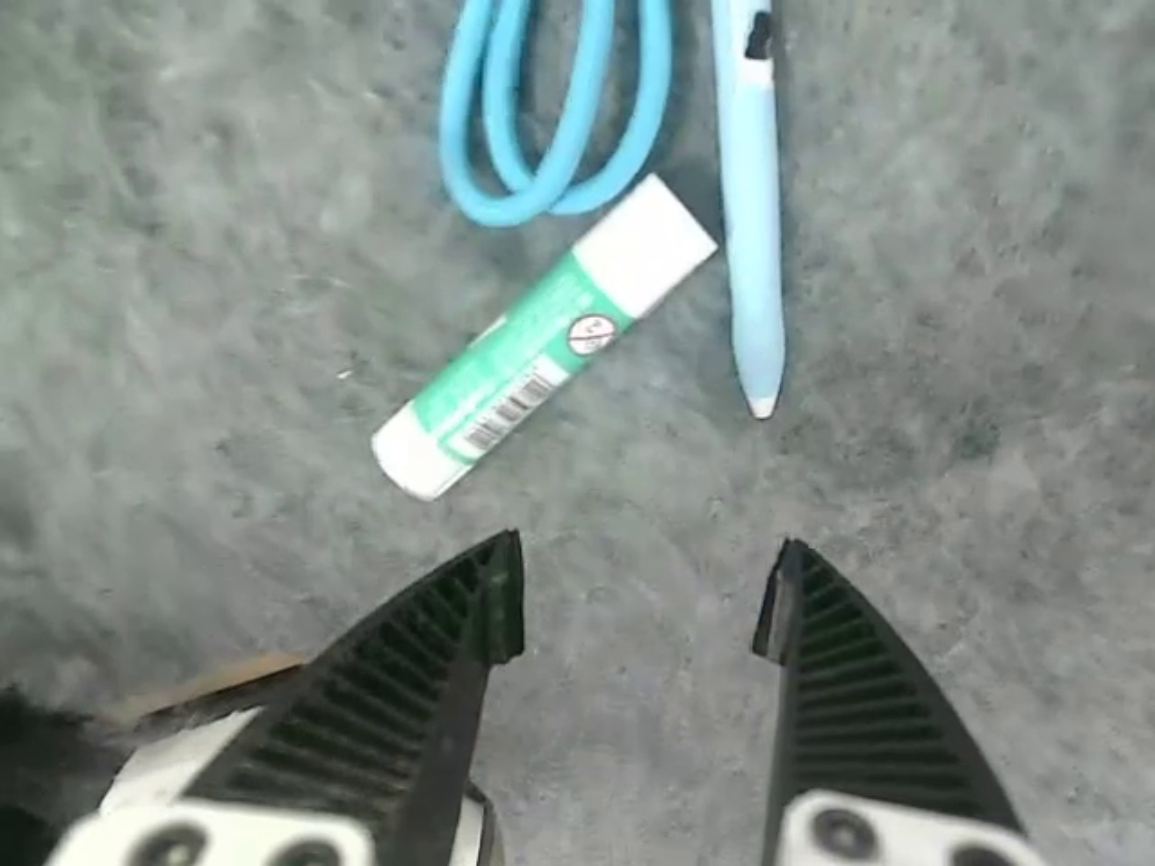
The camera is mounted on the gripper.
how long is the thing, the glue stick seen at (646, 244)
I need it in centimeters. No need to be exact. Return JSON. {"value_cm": 8}
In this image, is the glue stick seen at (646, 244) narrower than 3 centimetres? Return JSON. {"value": true}
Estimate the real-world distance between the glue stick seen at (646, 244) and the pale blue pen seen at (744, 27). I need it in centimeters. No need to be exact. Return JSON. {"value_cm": 4}
